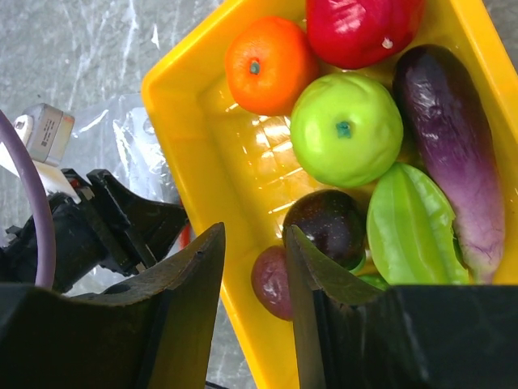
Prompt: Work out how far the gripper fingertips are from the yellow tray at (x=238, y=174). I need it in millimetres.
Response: About 177 mm from the yellow tray at (x=238, y=174).

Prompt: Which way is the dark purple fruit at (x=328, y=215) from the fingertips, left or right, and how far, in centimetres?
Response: Roughly 5.0 cm to the right.

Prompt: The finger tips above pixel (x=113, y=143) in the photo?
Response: No.

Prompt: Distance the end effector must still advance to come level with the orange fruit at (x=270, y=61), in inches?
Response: Still 5.4 in.

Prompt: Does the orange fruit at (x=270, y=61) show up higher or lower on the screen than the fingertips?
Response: In the photo, the orange fruit at (x=270, y=61) appears higher than the fingertips.

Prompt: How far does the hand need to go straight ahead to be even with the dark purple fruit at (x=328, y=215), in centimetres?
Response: 5.2 cm along the approach axis.

